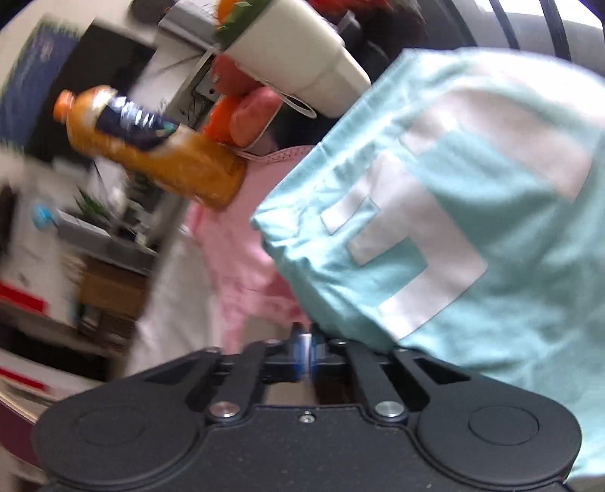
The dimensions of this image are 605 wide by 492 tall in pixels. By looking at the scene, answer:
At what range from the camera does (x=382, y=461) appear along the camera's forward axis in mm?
41

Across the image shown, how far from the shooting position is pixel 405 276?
0.340 ft

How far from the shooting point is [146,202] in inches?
74.95

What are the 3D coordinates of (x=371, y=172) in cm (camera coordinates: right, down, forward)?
(2.9, -4.2, 12.5)

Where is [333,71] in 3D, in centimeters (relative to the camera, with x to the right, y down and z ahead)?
(2.1, -16.3, 19.9)

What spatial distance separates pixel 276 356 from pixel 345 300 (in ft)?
0.121

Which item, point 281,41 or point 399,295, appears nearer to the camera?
point 399,295

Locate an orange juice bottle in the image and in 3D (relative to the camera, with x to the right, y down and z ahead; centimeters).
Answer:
[151,148], at (-18.4, -13.4, 27.1)

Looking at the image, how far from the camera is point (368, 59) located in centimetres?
24.1

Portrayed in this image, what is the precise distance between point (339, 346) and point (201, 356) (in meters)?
0.050

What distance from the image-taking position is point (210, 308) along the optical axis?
12.09 inches

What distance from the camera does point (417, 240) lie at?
101 mm

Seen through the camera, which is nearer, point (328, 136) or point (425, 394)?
point (425, 394)

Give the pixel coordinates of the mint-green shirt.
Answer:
(473, 227)

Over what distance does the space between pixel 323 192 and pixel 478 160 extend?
8.2 cm

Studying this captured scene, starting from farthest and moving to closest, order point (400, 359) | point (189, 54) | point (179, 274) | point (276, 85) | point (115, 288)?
point (115, 288), point (189, 54), point (179, 274), point (276, 85), point (400, 359)

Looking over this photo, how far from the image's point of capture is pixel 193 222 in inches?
16.68

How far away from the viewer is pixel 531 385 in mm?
61

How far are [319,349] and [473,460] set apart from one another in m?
0.074
